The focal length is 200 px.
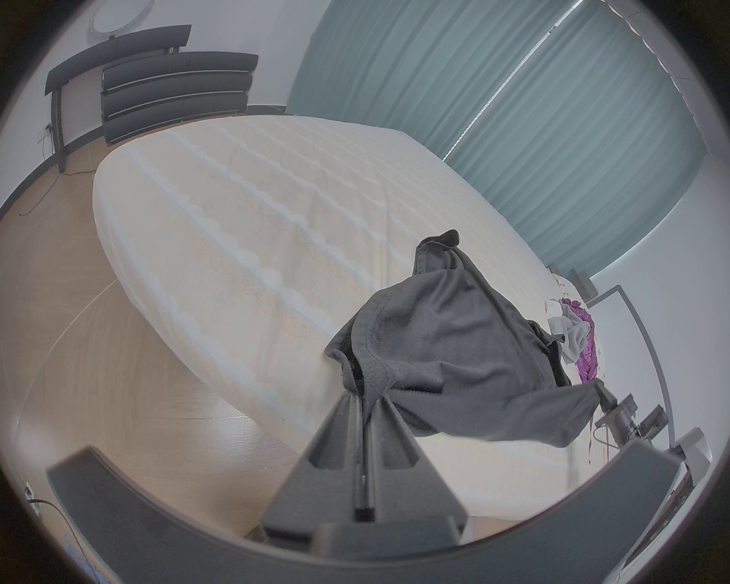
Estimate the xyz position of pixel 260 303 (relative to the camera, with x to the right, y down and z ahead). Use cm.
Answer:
(-8.5, 1.0, 15.0)

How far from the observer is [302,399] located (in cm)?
13.2

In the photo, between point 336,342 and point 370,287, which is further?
point 370,287

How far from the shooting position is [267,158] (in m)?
0.254

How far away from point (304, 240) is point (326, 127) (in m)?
0.492

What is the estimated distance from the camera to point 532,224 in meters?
1.247

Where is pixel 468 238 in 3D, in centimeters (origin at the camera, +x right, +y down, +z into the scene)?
(26.4, -13.7, 45.6)

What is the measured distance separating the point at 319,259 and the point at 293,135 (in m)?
0.345

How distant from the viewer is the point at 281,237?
0.190 m

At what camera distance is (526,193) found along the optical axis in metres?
1.142

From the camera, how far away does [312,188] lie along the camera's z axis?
25.8cm

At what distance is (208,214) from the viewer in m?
0.163

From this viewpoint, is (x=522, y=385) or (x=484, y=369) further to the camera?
(x=522, y=385)

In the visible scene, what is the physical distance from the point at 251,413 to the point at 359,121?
1974 mm

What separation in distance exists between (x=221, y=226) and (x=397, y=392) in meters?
0.225

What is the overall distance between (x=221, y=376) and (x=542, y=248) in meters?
2.057

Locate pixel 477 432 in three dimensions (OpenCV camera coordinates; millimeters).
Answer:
(124, 153, 169)

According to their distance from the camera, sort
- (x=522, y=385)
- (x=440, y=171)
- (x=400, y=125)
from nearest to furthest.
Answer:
1. (x=522, y=385)
2. (x=440, y=171)
3. (x=400, y=125)

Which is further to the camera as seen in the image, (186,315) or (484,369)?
(484,369)

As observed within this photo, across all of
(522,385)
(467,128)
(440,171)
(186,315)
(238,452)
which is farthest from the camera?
(467,128)

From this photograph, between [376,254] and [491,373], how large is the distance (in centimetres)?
22.0

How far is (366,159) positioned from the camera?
0.428m

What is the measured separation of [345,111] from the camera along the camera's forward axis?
1.334m
